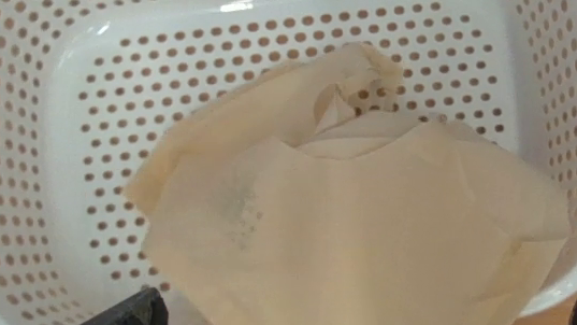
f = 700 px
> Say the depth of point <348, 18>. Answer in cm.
45.4cm
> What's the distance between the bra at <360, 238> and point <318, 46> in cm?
16.1cm
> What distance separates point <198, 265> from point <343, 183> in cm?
8.6cm
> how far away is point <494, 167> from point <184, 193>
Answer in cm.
16.2cm
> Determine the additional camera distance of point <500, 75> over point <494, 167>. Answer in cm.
10.8cm
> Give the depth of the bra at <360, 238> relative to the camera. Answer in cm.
33.5cm
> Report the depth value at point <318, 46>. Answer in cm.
45.2cm
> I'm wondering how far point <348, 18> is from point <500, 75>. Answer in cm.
10.3cm
